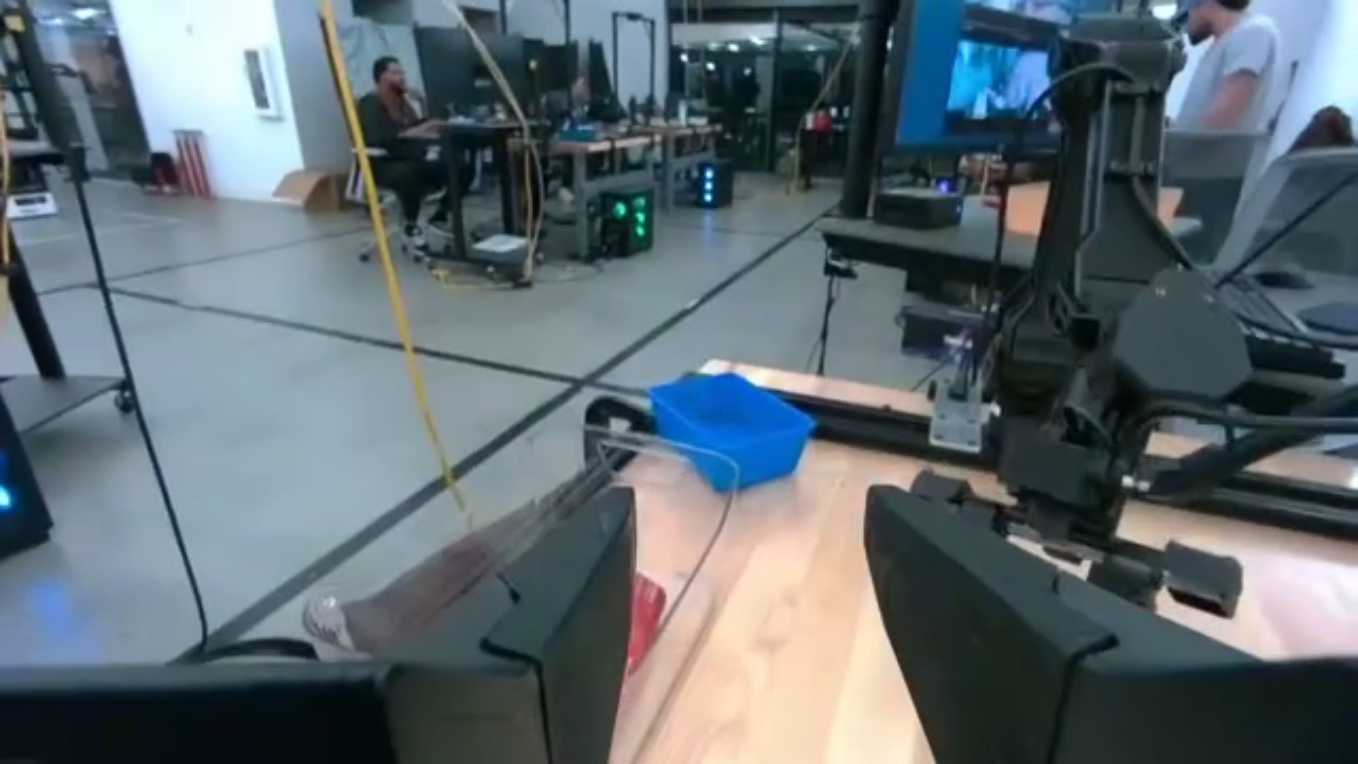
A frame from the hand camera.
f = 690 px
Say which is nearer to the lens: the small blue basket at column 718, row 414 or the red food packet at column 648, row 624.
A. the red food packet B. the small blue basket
A

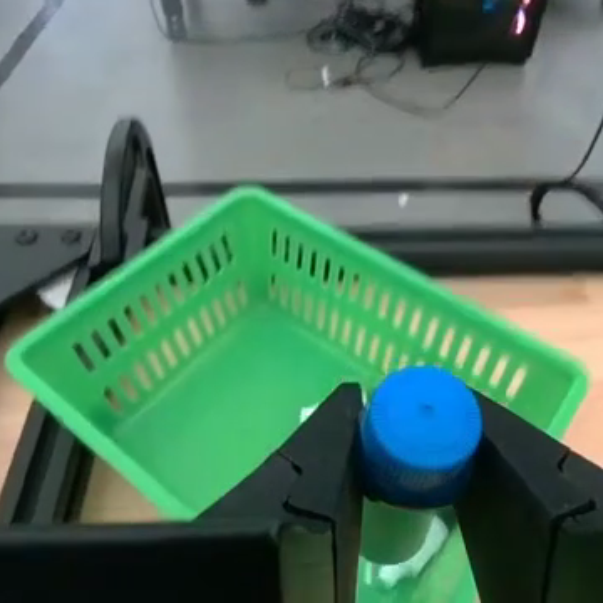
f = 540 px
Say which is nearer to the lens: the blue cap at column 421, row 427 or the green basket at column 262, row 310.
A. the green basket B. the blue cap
B

